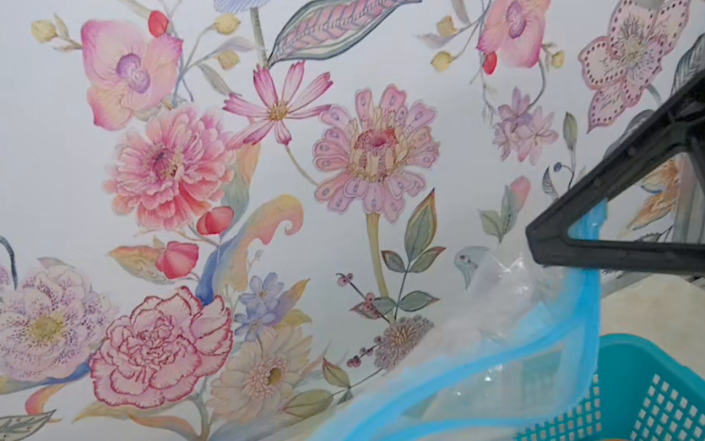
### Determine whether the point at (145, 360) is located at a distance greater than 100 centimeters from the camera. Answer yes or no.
No.

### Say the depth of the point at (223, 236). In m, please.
About 0.568 meters.

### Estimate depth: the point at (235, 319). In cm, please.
About 60.7 centimeters.

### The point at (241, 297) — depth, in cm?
About 60.3 centimeters.

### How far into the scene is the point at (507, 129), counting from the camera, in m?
About 0.685 meters.

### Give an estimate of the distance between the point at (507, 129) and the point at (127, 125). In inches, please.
About 16.7 inches.

